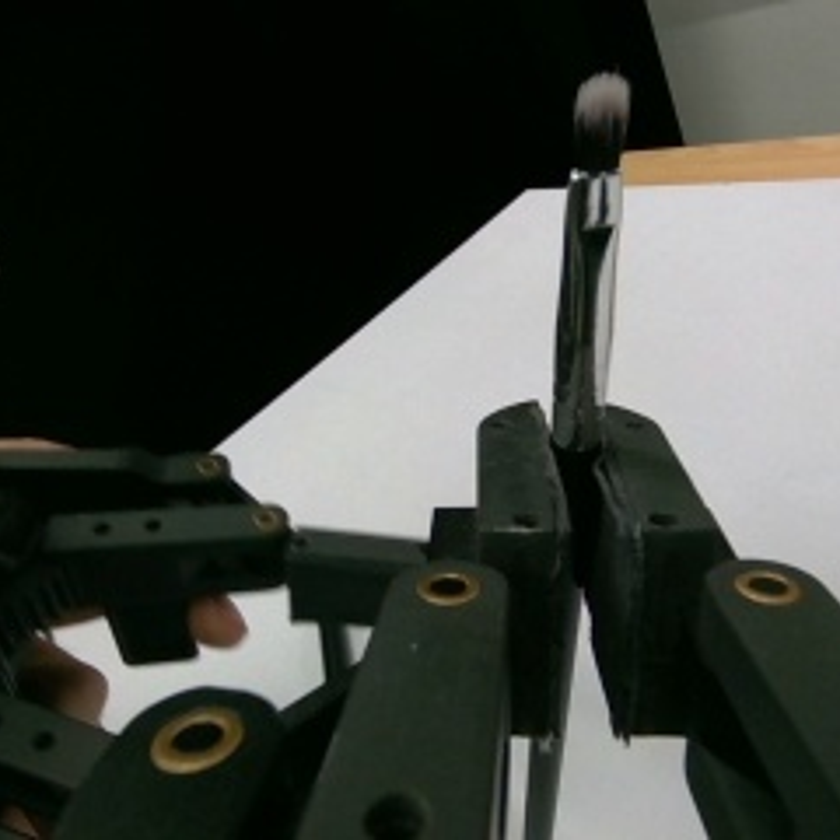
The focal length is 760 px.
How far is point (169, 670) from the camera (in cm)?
35.8
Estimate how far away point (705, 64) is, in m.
1.571
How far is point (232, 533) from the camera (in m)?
0.161
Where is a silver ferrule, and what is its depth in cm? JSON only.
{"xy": [596, 187], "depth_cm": 8.5}
